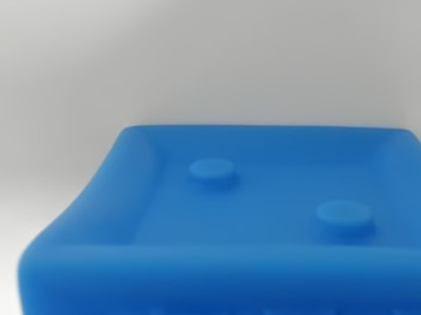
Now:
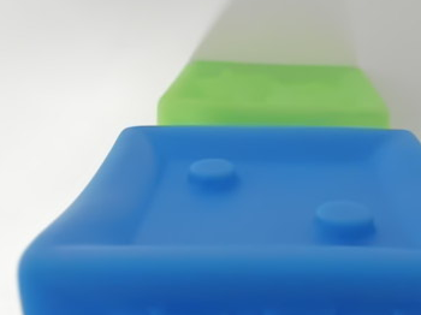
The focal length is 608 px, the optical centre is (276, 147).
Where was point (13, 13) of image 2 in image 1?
out of view
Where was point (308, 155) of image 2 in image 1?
moved
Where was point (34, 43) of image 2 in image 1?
out of view
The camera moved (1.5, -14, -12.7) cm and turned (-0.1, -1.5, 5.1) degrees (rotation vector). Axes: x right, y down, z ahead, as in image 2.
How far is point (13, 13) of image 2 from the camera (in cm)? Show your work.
Same point in image 1: out of view, so can't triangulate
Depth ≈ 18.2 cm
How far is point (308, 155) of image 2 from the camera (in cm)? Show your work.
Same point in image 1: it moved, so can't triangulate
Depth ≈ 10.5 cm
